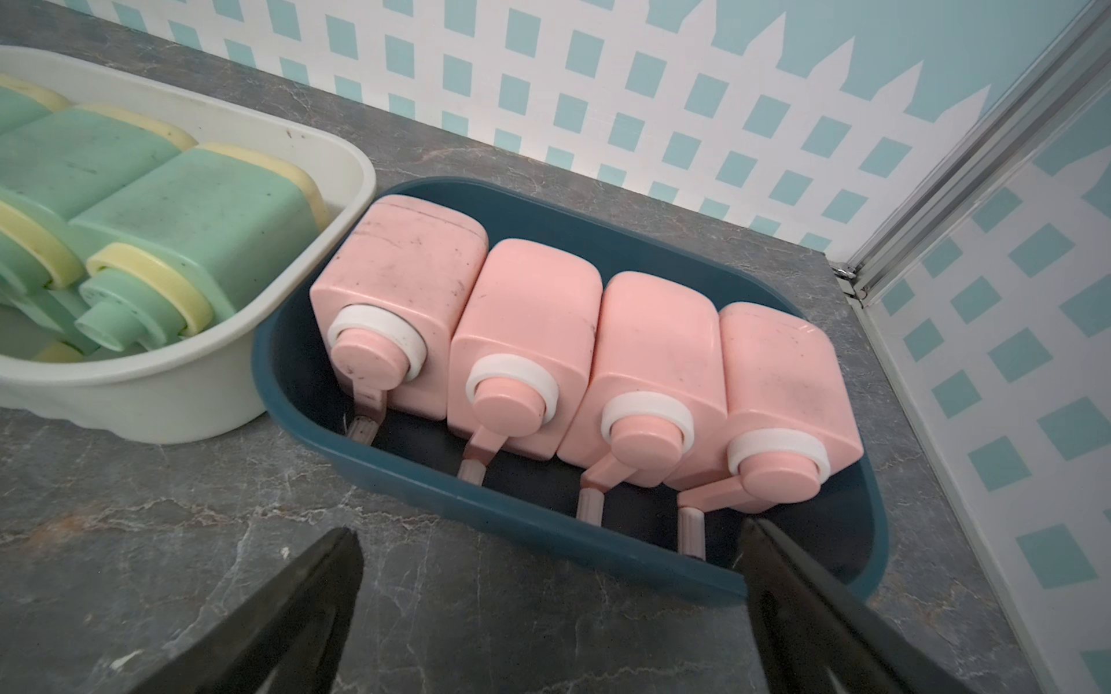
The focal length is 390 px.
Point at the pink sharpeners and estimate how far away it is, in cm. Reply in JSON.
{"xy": [529, 324], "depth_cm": 15.3}
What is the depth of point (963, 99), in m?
0.346
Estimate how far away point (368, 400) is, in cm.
16.7
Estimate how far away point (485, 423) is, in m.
0.153
